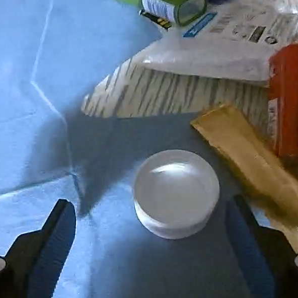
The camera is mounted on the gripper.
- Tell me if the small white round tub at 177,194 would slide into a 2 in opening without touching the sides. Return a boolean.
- true
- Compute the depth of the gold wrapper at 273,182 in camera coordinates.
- 13.1 cm
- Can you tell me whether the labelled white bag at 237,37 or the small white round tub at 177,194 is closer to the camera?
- the small white round tub
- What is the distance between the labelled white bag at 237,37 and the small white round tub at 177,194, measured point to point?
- 10.4 cm
